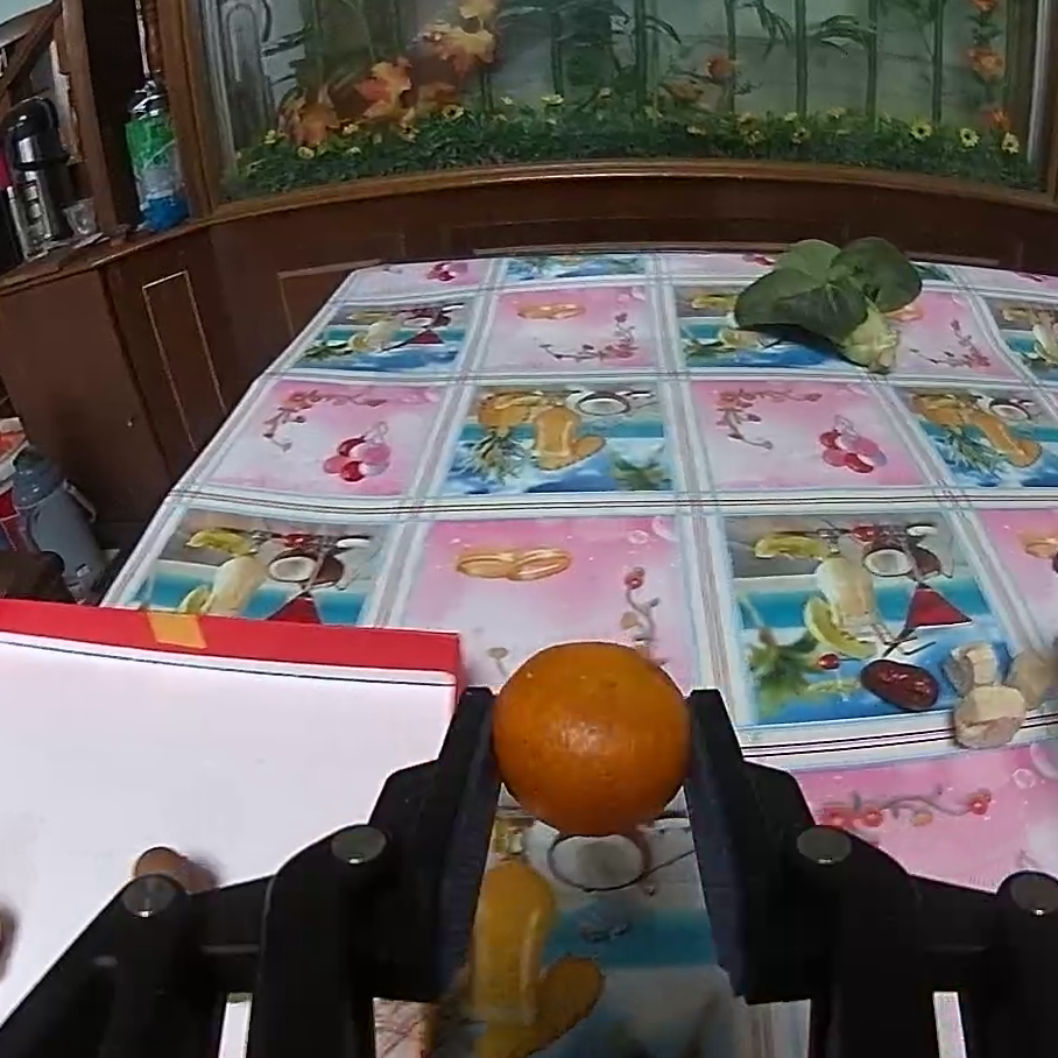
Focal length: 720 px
- What's the camera's distance to the patterned tablecloth at (589,446), in millimetres? Tell me briefly.
- About 412 millimeters from the camera.
- What's the camera's distance to the orange at (591,738), in millimetres? Tell me briefly.
- About 99 millimeters from the camera.
- Can I get the width of the orange at (591,738), in millimetres? Tell me briefly.
- I'd say 30 millimeters.
- Work out how far the patterned tablecloth at (589,446) is from the orange at (591,738). Report lengths in millimetres. Tell me briefly.
- About 322 millimeters, straight-line.
